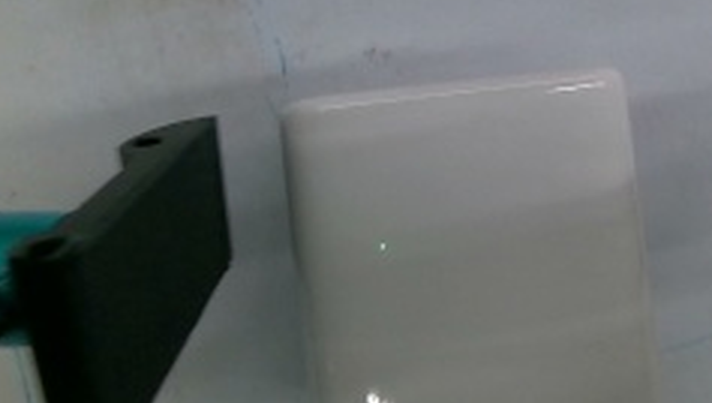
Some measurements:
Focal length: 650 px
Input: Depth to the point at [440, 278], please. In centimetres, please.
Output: 8.2 centimetres
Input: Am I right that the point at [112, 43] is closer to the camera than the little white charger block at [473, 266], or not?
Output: No
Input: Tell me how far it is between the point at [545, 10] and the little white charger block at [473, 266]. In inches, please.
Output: 1.9 inches
